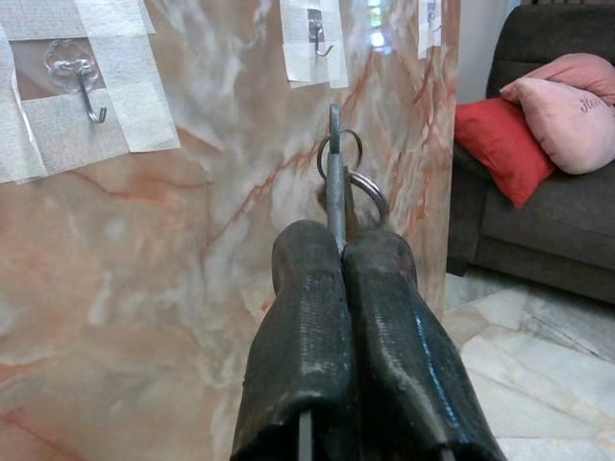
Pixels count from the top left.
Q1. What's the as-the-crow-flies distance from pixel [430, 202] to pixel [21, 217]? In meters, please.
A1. roughly 0.613m

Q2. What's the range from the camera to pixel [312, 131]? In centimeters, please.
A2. roughly 34.3cm

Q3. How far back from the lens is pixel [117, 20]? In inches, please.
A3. roughly 7.5in

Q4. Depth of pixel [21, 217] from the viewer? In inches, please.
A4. roughly 6.8in

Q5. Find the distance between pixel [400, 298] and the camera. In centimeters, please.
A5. roughly 6.7cm

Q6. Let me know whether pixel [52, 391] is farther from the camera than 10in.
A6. no

